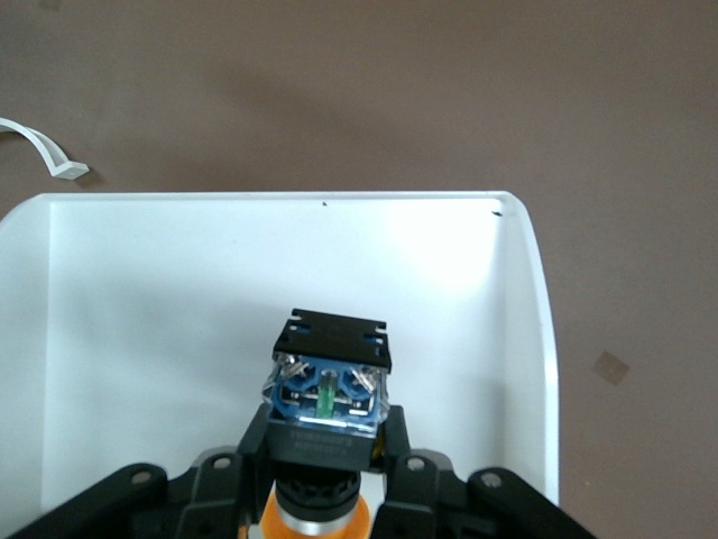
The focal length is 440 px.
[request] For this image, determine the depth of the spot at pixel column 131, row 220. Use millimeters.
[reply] 242 mm.
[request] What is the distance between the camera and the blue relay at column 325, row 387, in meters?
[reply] 0.123 m.
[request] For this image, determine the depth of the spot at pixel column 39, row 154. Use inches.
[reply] 17.9 in.
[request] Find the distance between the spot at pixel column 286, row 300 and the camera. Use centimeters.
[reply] 23.9 cm.
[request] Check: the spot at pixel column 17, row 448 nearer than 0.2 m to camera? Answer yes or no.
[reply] No.
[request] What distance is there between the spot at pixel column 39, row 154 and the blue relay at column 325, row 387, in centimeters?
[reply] 49.5 cm.
